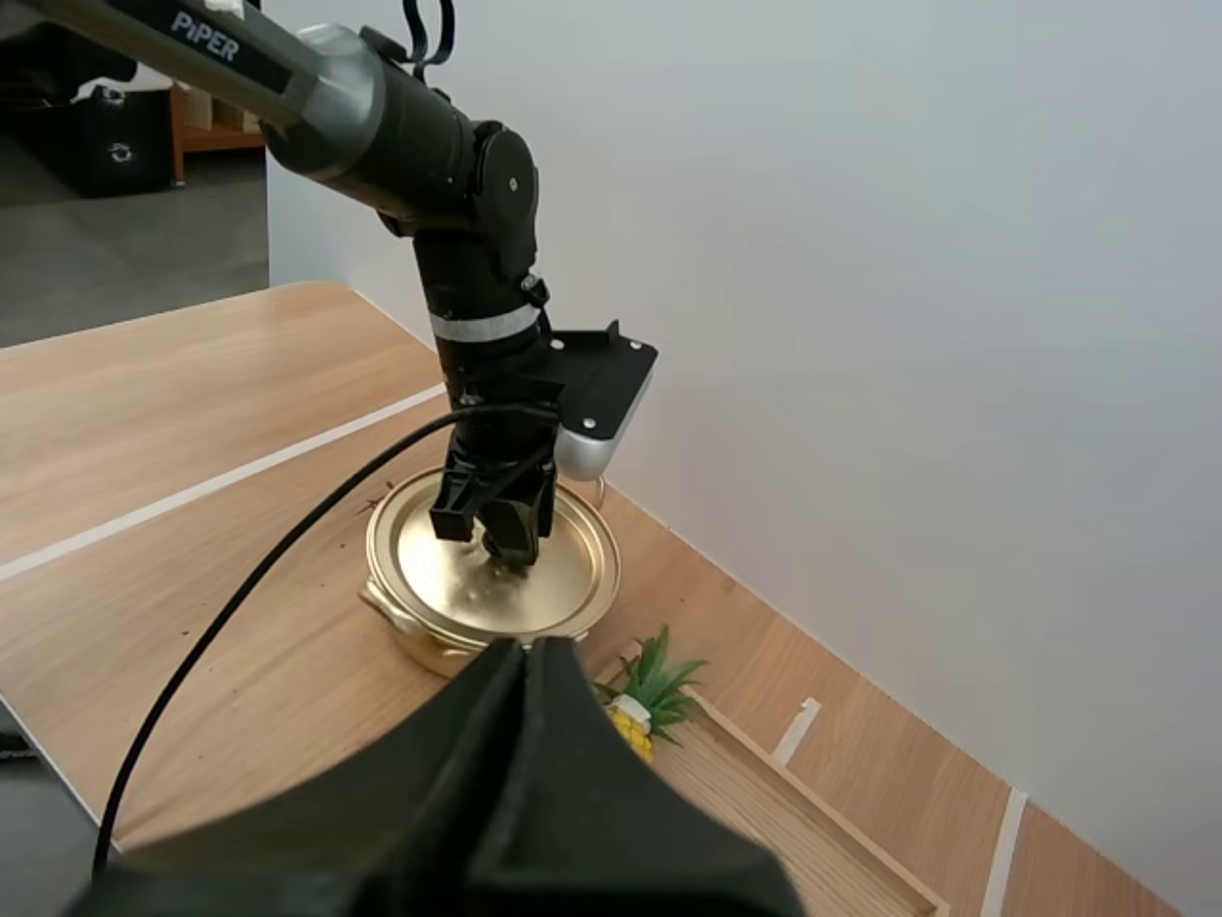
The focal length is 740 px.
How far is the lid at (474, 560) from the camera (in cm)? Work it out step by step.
Real size ≈ 16.7 cm
Endpoints: (367, 547), (618, 578)
Apparent size = √((618 - 367)² + (578 - 547)²) = 253 px
Distance from the camera = focal length · real size / apparent size = 740 · 16.7 / 253 = 48.8 cm
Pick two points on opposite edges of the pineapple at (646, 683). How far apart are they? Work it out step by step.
Real size ≈ 6.1 cm
Endpoints: (621, 658), (682, 718)
Apparent size = √((682 - 621)² + (718 - 658)²) = 86 px
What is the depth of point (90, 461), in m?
0.544
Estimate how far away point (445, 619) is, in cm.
44.7
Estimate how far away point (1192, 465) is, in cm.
42.6
